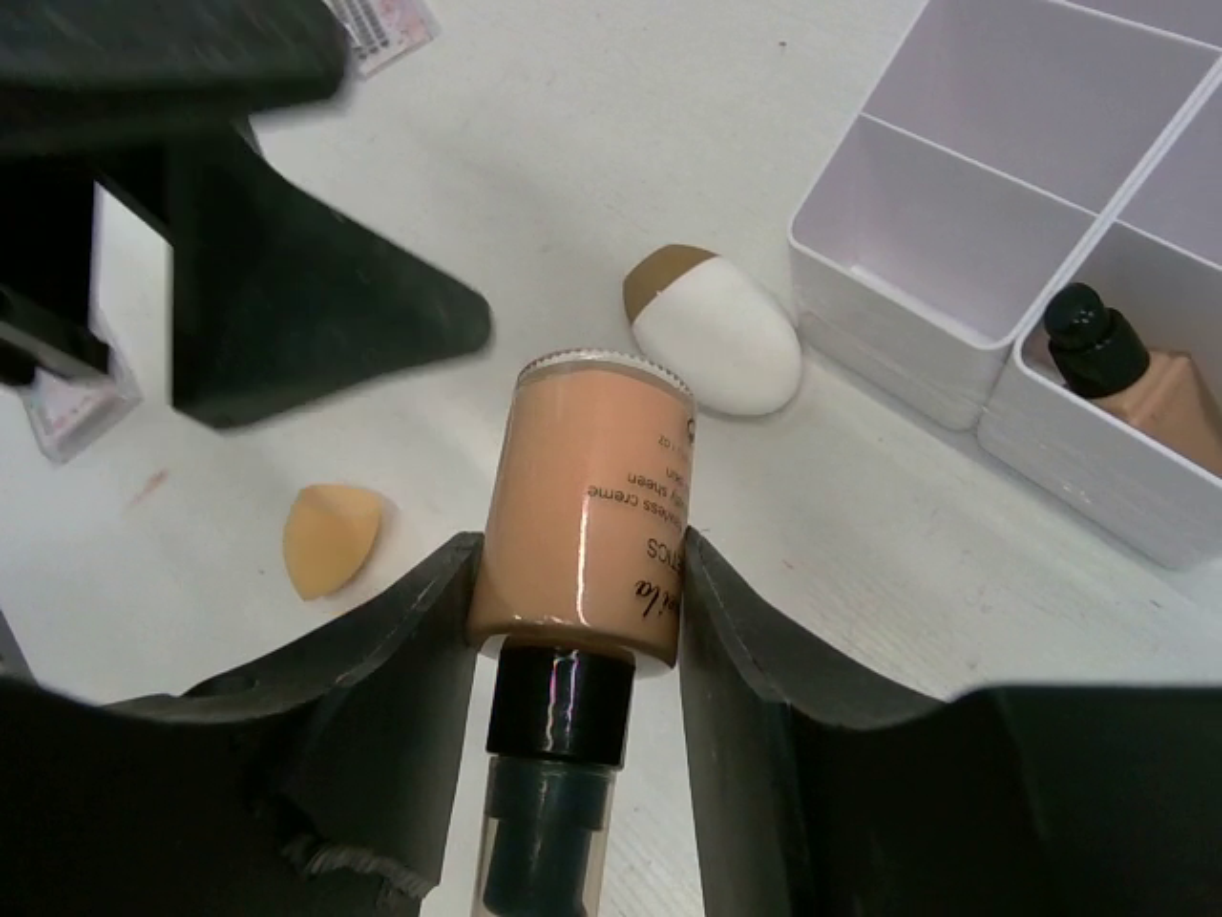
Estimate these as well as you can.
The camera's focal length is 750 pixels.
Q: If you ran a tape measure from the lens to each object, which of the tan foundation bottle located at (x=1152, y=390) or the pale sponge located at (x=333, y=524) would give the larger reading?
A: the pale sponge
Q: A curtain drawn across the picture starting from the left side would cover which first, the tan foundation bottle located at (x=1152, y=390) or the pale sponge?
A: the pale sponge
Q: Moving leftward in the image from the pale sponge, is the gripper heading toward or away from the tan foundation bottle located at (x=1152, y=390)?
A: away from
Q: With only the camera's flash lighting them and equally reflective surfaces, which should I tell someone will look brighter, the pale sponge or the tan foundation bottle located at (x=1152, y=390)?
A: the tan foundation bottle
